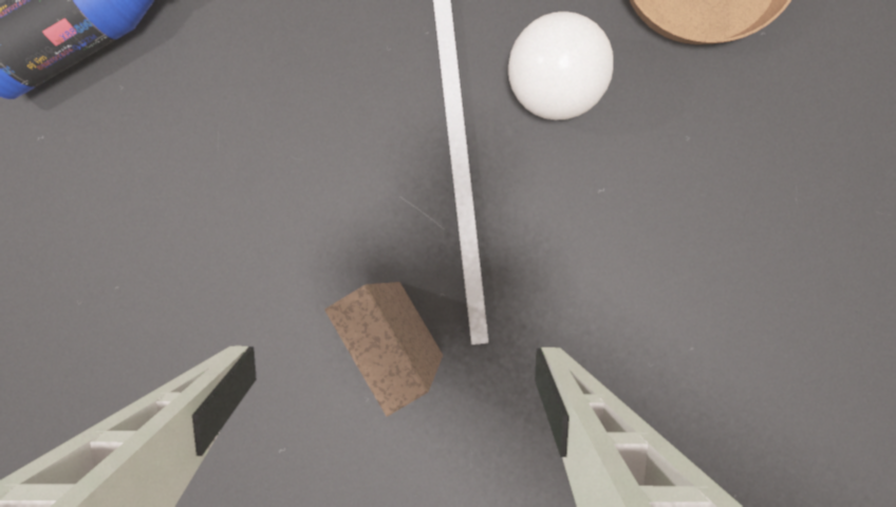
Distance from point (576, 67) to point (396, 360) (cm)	17.3 cm
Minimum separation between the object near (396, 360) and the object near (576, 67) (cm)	12.3 cm
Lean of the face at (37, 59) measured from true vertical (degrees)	25°
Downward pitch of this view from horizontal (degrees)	87°
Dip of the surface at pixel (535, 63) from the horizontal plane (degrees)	38°
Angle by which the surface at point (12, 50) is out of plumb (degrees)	53°
